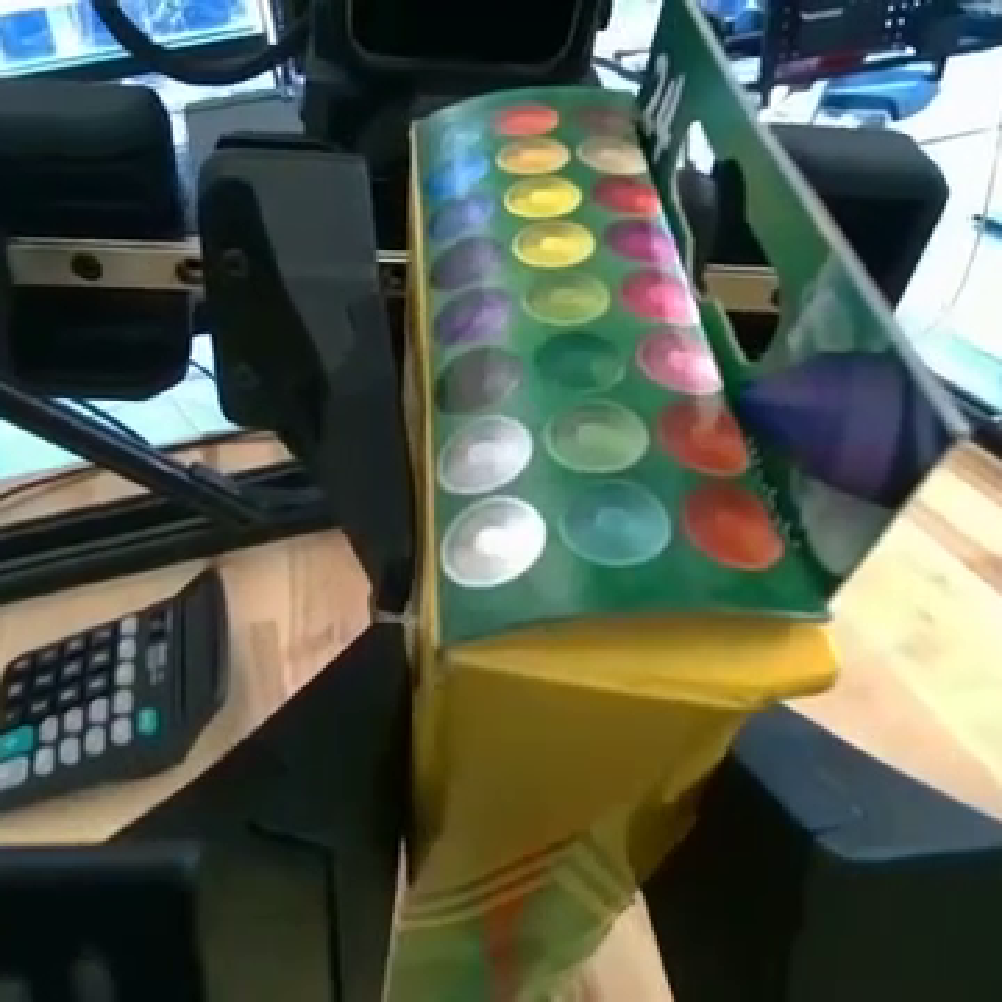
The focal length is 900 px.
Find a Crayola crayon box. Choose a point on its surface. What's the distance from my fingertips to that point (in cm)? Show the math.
Where the fingertips would meet: at (516, 658), depth ≈ 10.9 cm
Crayola crayon box: at (669, 482), depth ≈ 7.5 cm
Ahead = object depth - fingertip depth = 7.5 - 10.9 = -3.4 cm
Right of the fingertips ≈ 0.9 cm
Down from the fingertips ≈ -2.0 cm
Total distance = √(ahead² + right² + down²) = √((-3.4)² + 0.9² + (-2.0)²) = 4.0 cm
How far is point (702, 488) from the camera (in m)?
0.074
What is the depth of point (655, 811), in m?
0.076
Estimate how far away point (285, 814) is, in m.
0.062
